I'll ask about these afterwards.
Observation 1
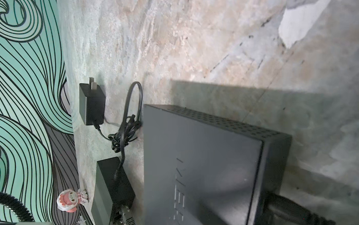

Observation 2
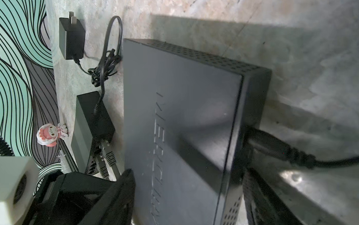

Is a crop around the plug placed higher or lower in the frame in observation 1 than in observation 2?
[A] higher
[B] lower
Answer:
B
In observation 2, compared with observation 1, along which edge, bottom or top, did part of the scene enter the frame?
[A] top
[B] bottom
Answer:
B
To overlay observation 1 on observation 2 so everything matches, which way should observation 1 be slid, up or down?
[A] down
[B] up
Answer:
B
